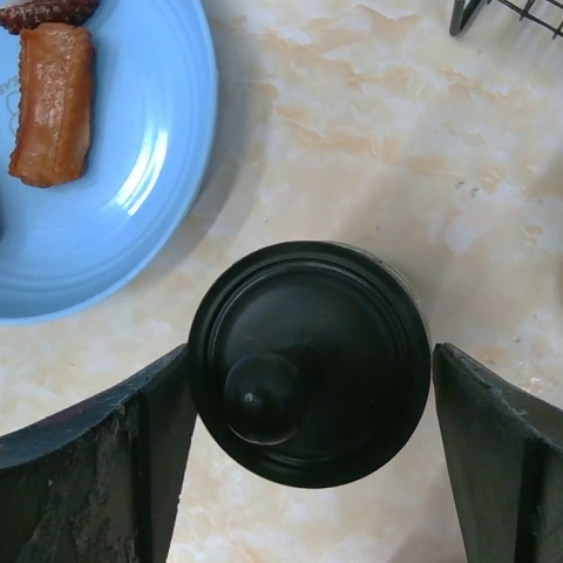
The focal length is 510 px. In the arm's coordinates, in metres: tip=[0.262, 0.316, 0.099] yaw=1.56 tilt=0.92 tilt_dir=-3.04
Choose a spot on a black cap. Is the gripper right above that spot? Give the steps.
Black cap: pixel (310, 340)
Where the gripper would land: (316, 354)
Error right in the image ≈ 0.004 m
Error up in the image ≈ 0.006 m
Image right, in the arm's axes = (cos(yaw), sin(yaw)) = (cos(1.56), sin(1.56)) = (0.011, 1.000)
Image up, in the arm's axes = (-sin(yaw), cos(yaw)) = (-1.000, 0.011)
Move = error right × image right + error up × image up = 0.004 × (0.011, 1.000) + 0.006 × (-1.000, 0.011) = (-0.006, 0.004) m
Target = tip + move = (0.262, 0.316) + (-0.006, 0.004) = (0.256, 0.320) m
Distance to move = √((-0.006)² + 0.004²) = 0.007 m
Lined up (within 0.02 m)? 0.007 < 0.02, so yes
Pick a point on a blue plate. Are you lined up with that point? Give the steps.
Blue plate: pixel (86, 229)
Where the gripper would land: (316, 354)
Error right in the image ≈ -0.127 m
Error up in the image ≈ 0.051 m
Image right, in the arm's axes = (cos(yaw), sin(yaw)) = (cos(1.56), sin(1.56)) = (0.011, 1.000)
Image up, in the arm's axes = (-sin(yaw), cos(yaw)) = (-1.000, 0.011)
Move = error right × image right + error up × image up = -0.127 × (0.011, 1.000) + 0.051 × (-1.000, 0.011) = (-0.052, -0.126) m
Target = tip + move = (0.262, 0.316) + (-0.052, -0.126) = (0.210, 0.190) m
Distance to move = √((-0.052)² + (-0.126)²) = 0.136 m
Lined up (within 0.02 m)? 0.136 ≥ 0.02, so no
